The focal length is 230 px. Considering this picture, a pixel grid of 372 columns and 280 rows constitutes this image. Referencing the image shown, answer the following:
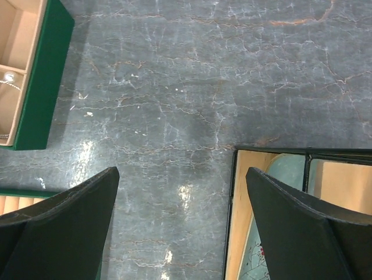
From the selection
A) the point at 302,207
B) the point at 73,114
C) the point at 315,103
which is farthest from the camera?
the point at 315,103

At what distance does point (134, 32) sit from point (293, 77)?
0.746ft

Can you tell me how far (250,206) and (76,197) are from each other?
243mm

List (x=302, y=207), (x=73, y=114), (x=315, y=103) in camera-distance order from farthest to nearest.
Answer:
(x=315, y=103) > (x=73, y=114) > (x=302, y=207)

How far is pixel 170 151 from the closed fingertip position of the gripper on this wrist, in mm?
152

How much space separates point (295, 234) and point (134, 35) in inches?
11.66

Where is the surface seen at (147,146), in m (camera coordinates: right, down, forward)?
(-0.049, 0.008, 0.298)

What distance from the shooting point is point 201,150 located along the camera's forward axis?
30.3 centimetres

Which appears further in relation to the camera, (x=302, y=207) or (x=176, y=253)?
(x=176, y=253)

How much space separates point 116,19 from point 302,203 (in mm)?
312

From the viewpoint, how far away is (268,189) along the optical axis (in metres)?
0.111

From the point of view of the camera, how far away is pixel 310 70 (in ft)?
1.045

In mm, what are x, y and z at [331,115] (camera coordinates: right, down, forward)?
(208, -35, 319)

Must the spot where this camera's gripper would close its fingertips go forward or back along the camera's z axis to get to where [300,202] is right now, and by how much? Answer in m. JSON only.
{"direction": "back", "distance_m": 0.062}

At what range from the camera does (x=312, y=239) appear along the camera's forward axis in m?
0.074

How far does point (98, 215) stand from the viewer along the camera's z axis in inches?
4.51

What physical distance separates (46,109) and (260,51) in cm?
28.7

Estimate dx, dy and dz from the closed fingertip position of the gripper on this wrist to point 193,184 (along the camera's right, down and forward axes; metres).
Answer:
(0.013, 0.037, 0.152)

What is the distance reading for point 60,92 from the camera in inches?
11.42

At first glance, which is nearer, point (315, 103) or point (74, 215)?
point (74, 215)

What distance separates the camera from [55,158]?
28.8cm

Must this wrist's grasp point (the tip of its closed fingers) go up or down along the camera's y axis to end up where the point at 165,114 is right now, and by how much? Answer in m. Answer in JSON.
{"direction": "up", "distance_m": 0.055}

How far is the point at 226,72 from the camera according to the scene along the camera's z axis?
30.8 cm

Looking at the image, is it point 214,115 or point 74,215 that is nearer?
point 74,215

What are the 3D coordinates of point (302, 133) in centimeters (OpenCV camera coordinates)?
(16.3, -1.0, 31.5)

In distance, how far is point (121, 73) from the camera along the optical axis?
0.297 m

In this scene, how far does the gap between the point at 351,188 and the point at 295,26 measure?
26.3 cm
